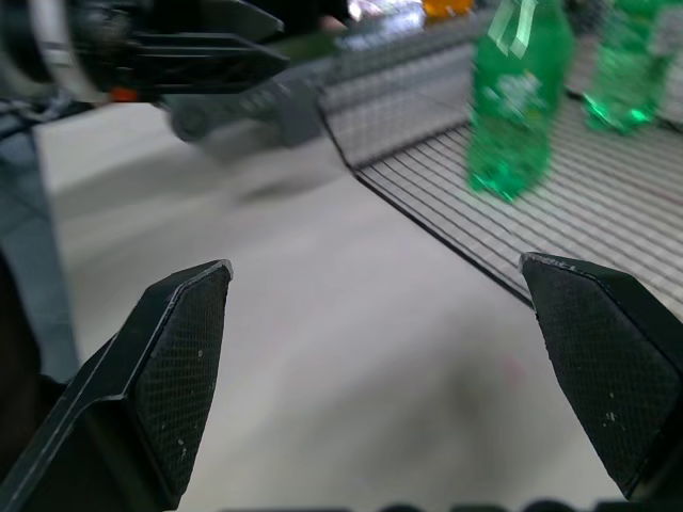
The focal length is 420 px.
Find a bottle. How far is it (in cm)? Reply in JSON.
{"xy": [525, 52], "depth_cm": 25.1}
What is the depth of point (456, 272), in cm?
26.4
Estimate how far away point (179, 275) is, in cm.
8.4
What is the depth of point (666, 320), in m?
0.065
